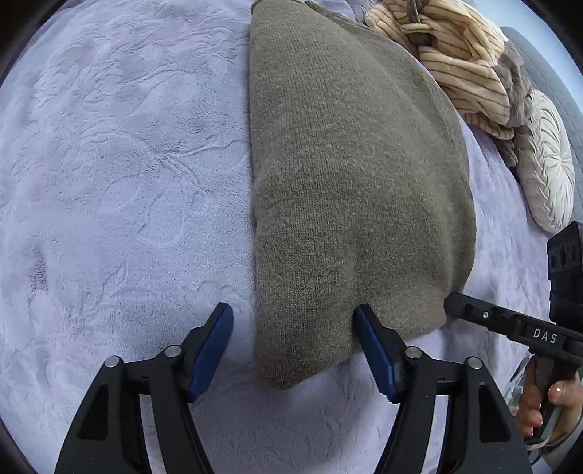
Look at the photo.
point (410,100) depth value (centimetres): 13.1
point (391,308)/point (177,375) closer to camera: point (177,375)
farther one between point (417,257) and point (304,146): point (417,257)
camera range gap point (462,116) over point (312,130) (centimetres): 13.6
